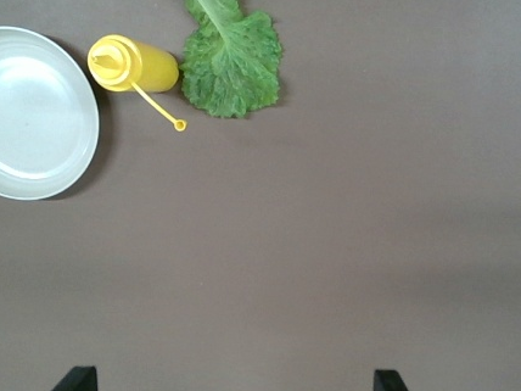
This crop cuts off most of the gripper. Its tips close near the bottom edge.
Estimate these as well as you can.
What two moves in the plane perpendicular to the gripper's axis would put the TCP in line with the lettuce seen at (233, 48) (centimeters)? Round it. To center the lettuce seen at (233, 48) on the tool axis, the gripper moves 3 centimeters to the left and 19 centimeters up.
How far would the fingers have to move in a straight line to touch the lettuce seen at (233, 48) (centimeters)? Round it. Measured from the fingertips, the lettuce seen at (233, 48) is 42 centimeters away.
